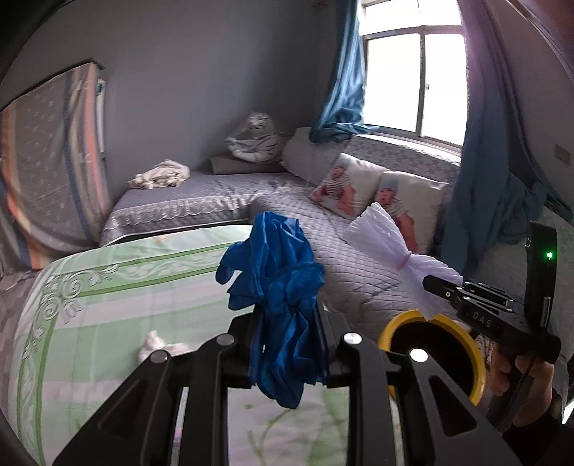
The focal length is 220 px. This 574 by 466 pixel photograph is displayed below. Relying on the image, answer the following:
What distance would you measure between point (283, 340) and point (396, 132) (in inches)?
76.81

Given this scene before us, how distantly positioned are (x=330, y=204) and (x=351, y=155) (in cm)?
47.9

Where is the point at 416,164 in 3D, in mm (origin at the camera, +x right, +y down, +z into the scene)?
(731, -450, 1043)

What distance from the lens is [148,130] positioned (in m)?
1.56

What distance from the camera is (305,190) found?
157.4 cm

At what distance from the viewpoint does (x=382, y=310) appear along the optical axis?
0.59 metres

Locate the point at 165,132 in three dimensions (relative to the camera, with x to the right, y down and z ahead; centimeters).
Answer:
(-115.9, -105.5, 166.0)

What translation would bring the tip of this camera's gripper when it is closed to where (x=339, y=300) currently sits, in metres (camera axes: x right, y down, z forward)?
(0.168, 0.150, 0.559)

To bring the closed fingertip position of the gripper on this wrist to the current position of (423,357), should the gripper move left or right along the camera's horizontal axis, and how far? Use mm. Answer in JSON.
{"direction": "right", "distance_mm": 50}

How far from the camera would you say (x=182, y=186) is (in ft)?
4.92

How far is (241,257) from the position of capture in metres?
0.12

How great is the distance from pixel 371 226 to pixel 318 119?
5.581 feet

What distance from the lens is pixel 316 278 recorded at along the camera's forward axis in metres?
0.10

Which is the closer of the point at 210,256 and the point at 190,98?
the point at 210,256

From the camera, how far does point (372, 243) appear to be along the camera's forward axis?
0.23m

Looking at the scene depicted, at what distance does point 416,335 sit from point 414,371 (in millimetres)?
479

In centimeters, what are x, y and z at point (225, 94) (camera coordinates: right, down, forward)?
(-60.9, -147.3, 174.9)

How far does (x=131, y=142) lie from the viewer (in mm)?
1530

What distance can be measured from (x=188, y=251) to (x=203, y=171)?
5.629 feet

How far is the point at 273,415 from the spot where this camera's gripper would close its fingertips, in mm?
201

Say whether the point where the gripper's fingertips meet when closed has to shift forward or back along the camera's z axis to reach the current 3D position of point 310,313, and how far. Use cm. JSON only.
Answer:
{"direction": "back", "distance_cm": 3.2}

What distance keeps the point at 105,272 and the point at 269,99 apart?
224.9cm

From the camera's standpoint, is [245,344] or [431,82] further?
[431,82]

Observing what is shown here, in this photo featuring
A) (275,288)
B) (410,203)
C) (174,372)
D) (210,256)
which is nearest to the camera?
(174,372)

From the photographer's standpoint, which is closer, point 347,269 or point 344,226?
point 347,269

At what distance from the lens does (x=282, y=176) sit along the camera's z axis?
1.91 m

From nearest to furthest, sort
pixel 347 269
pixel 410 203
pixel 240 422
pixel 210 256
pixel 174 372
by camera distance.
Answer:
pixel 174 372
pixel 240 422
pixel 210 256
pixel 347 269
pixel 410 203
